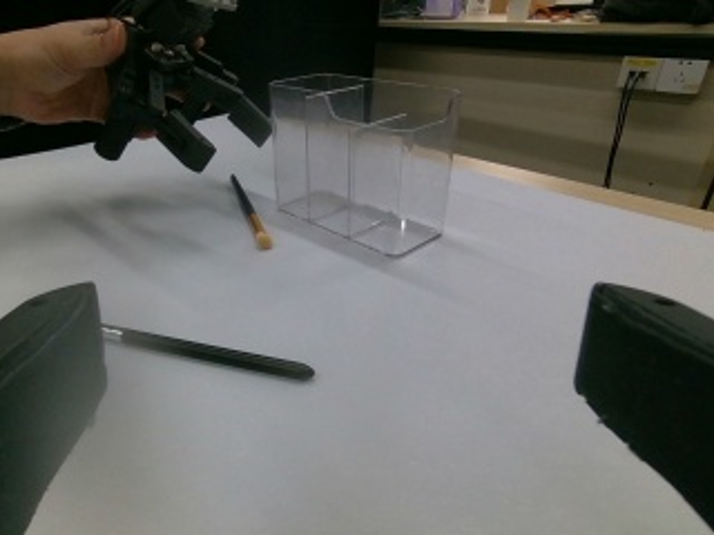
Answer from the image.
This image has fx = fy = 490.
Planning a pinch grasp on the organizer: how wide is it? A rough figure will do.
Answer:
Maybe 131 millimetres.
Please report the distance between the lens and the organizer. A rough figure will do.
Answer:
The camera is 300 millimetres from the organizer.
